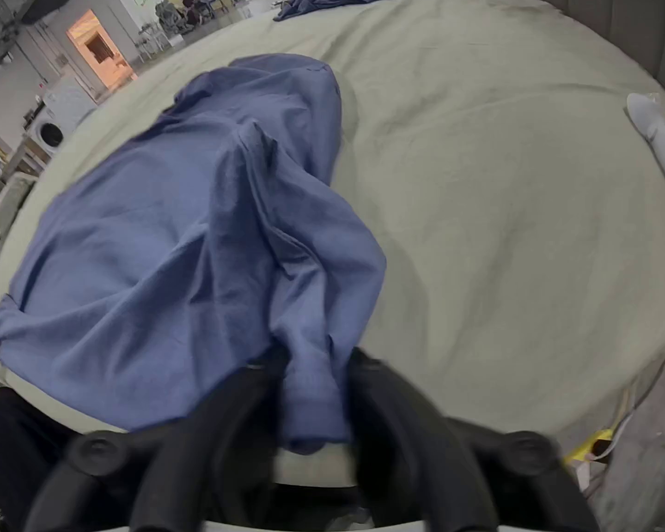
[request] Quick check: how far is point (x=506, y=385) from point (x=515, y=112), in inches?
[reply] approx. 8.3 in
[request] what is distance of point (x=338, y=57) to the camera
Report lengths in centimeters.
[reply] approx. 25.7 cm
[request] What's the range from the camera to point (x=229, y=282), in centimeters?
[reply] approx. 11.4 cm
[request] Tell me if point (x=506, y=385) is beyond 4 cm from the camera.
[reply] yes
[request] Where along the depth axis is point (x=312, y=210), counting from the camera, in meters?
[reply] approx. 0.120 m
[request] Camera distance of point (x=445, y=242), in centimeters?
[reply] approx. 13.7 cm
